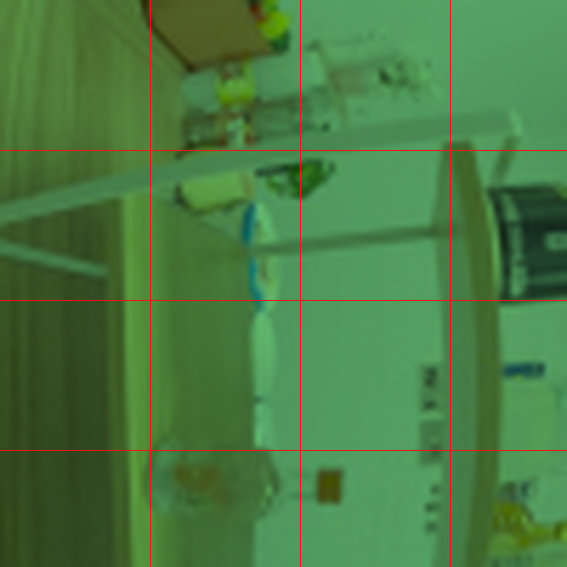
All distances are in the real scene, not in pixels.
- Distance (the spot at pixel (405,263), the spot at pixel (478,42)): 0.95 m
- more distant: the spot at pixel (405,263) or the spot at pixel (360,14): the spot at pixel (405,263)
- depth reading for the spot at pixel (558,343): 1.80 m
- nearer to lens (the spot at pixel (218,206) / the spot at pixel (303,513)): the spot at pixel (218,206)
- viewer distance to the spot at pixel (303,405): 2.03 m
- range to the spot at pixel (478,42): 1.31 m
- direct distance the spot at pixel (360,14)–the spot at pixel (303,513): 1.85 m
